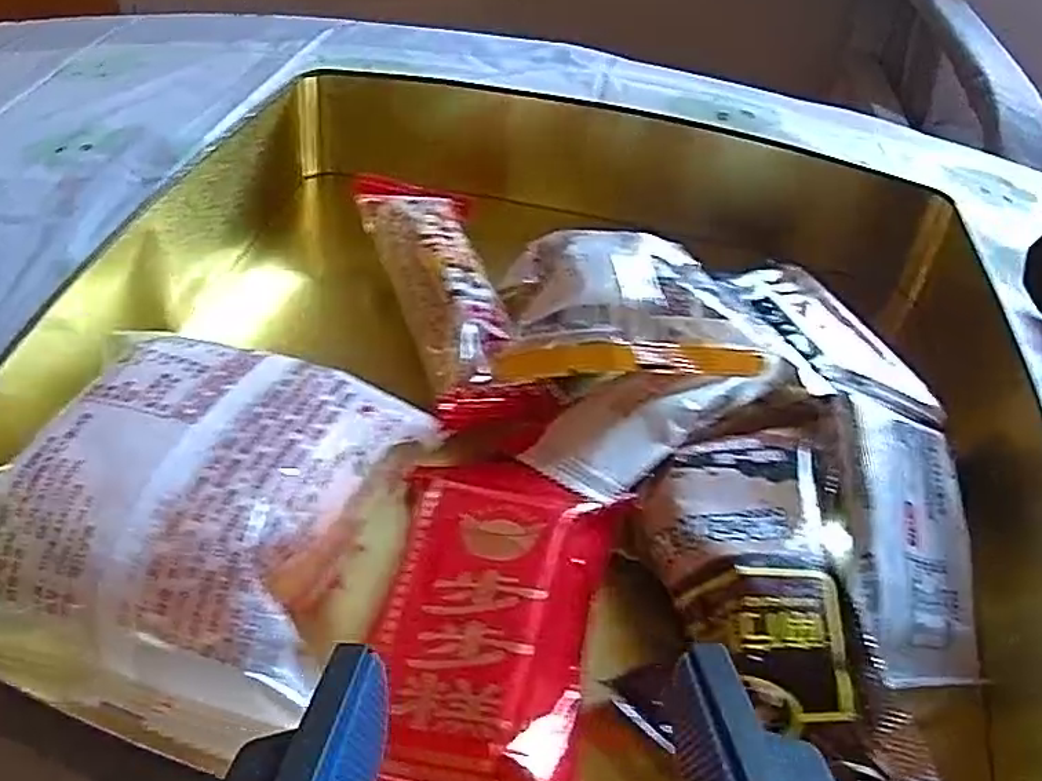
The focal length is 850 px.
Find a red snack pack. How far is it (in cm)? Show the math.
Pixel: (480, 628)
Edge pixels: (370, 641), (581, 667)
Size in pixels = sqrt((581 - 370)^2 + (667 - 641)^2) = 213 px
Physical size ≈ 4.9 cm
Distance from the camera = focal length * physical size / size in pixels = 850 * 4.9 / 213 = 19.6 cm
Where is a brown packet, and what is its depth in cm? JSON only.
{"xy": [733, 535], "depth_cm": 20.0}
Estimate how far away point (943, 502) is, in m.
0.217
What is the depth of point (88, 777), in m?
0.172
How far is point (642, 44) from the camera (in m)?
1.331
